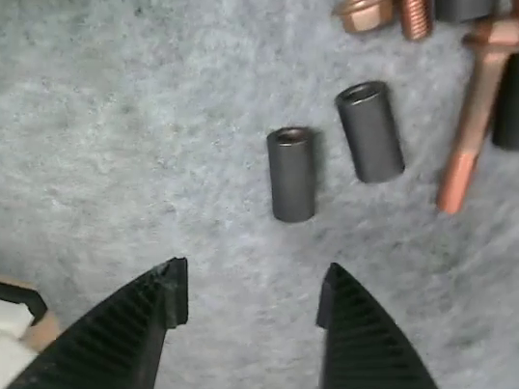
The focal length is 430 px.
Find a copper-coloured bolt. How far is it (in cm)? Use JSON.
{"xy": [494, 39], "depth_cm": 13.6}
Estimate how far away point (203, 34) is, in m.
0.156
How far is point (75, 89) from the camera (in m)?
0.168
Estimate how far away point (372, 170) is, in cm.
16.5
